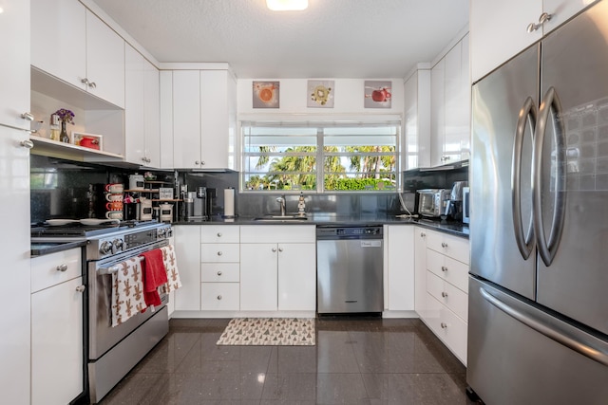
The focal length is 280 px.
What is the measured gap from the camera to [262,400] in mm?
1611

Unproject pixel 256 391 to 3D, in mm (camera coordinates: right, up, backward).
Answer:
(-290, -1141, -1688)

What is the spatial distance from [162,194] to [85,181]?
0.61 m

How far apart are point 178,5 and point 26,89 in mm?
1195

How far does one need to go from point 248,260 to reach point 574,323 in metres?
2.21

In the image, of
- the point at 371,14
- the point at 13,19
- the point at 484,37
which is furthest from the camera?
the point at 371,14

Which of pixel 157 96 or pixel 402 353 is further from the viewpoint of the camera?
pixel 157 96

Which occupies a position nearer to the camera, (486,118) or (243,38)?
(486,118)

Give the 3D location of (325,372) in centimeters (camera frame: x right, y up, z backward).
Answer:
(14, -114, -187)

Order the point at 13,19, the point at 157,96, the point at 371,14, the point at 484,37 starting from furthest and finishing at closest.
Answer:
1. the point at 157,96
2. the point at 371,14
3. the point at 484,37
4. the point at 13,19

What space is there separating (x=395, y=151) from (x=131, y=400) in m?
3.24

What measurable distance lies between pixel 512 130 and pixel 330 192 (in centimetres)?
212

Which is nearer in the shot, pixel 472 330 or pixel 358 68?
pixel 472 330

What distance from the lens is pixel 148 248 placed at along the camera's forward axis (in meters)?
2.08

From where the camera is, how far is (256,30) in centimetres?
226

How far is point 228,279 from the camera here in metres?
2.63

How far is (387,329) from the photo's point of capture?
8.14 feet

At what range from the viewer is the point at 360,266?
2648 mm

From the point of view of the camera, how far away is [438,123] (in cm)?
266

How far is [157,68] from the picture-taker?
109 inches

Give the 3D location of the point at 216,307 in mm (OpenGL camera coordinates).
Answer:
(-828, -994, -2635)

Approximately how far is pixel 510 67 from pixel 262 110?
245cm

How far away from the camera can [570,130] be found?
102 cm
